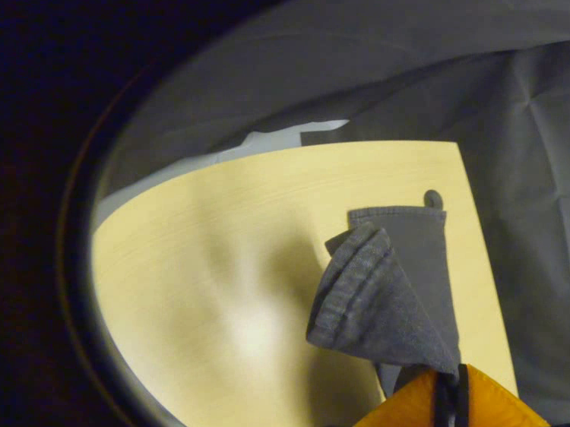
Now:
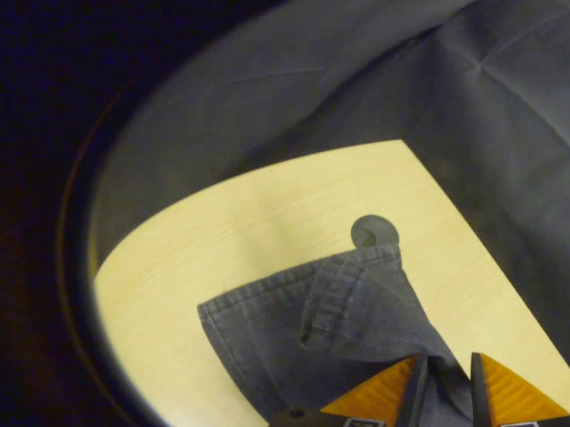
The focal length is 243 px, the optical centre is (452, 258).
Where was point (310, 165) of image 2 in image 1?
[406, 149]
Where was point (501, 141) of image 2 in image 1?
[514, 162]
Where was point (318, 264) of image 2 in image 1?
[407, 213]
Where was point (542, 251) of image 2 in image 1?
[508, 240]
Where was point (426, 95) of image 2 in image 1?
[479, 105]
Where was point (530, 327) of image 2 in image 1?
[486, 281]
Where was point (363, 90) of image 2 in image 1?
[431, 75]
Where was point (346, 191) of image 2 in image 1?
[422, 173]
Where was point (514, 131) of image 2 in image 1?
[526, 159]
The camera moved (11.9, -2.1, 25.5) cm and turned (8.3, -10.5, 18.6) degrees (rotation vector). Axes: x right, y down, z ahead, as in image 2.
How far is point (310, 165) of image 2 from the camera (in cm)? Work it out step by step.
Match in image 1: (406, 149)
Lens distortion: too large to triangulate
Depth by eye ≈ 27.6 cm
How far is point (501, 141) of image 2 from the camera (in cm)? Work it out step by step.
Match in image 1: (514, 162)
Lens distortion: too large to triangulate
Depth by eye ≈ 49.3 cm
